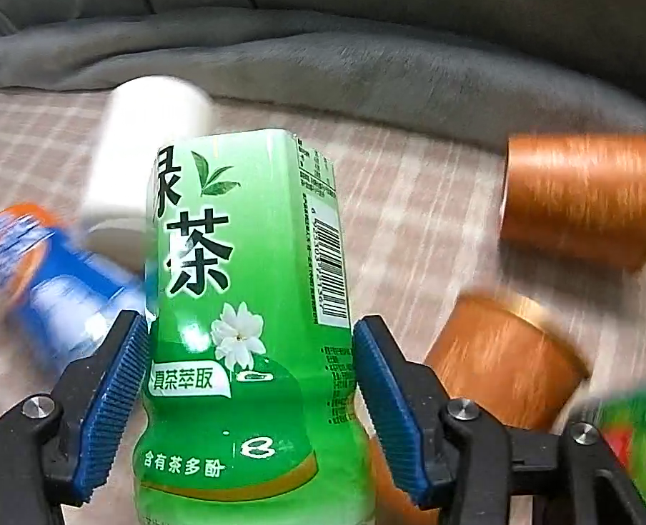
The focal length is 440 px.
Does the spot at pixel (451, 437) or the green tea cup near (254, 344) sit farther from the camera?
Answer:
green tea cup near (254, 344)
When you look at this picture and think about how far things are from the camera, which would you say is nearer, the spot at pixel (124, 177) or the spot at pixel (445, 164)?
Answer:
spot at pixel (124, 177)
How do the spot at pixel (437, 292) and the spot at pixel (551, 418) compare, which is closer to the camera?
Answer:
spot at pixel (551, 418)
Between the spot at pixel (543, 319) and the spot at pixel (61, 253), which is nearer the lens?
Answer:
spot at pixel (543, 319)
How far are the green tea cup near (254, 344) and the spot at pixel (445, 164) from each other (inches)?
Answer:
8.0
